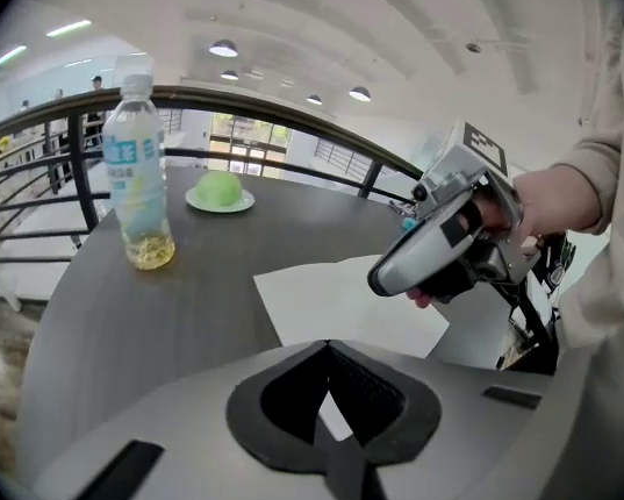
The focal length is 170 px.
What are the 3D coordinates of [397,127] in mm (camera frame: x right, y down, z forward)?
(2261, -3371, 3852)

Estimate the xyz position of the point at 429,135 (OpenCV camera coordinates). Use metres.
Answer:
(2.727, -2.772, 3.197)

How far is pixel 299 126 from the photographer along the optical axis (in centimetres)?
61.8

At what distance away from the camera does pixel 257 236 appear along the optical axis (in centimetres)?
32.3

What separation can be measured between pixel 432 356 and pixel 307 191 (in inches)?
23.91

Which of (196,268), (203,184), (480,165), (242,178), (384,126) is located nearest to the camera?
(480,165)

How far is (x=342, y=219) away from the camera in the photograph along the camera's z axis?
51.9cm

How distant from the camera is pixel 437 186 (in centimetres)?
14.4

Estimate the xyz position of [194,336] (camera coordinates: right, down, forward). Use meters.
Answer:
(-0.123, 0.088, 0.154)

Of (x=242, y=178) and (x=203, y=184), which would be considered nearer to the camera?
(x=203, y=184)

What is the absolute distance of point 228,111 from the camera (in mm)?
501

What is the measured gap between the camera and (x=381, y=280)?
4.60 inches

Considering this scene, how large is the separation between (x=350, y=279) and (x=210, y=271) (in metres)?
0.222

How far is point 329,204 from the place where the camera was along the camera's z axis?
0.594m

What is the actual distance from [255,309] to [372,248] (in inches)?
12.77

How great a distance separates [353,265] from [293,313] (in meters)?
0.171

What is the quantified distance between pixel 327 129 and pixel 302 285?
69.5 cm

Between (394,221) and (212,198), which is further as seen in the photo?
(394,221)

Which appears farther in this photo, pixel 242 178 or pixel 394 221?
pixel 394 221

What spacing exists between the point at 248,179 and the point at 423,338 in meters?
0.625

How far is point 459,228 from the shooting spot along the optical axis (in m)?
0.109

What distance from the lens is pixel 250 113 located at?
20.91 inches

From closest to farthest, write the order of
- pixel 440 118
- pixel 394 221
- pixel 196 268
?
1. pixel 196 268
2. pixel 394 221
3. pixel 440 118
